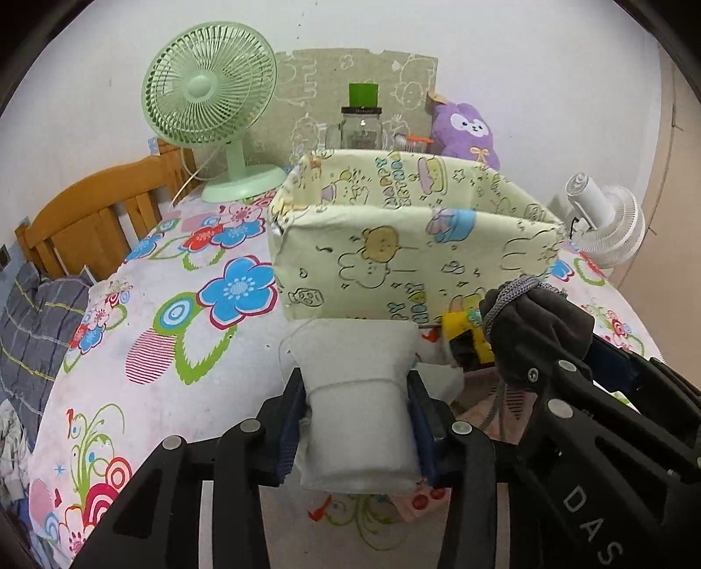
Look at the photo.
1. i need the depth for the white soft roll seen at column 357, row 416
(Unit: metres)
From the viewpoint of this photo, the white soft roll seen at column 357, row 416 is 0.080 metres away.
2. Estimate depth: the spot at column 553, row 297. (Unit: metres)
The spot at column 553, row 297 appears at a camera distance of 0.100 metres.
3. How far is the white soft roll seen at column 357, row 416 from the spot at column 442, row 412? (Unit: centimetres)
Straight-line distance, the white soft roll seen at column 357, row 416 to the spot at column 442, row 412: 2.8 centimetres.
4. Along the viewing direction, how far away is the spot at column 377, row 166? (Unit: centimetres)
The spot at column 377, row 166 is at a depth of 24.3 centimetres.
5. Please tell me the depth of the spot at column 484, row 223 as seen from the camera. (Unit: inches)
The spot at column 484, row 223 is at a depth of 5.2 inches.
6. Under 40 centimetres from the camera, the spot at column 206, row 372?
Yep
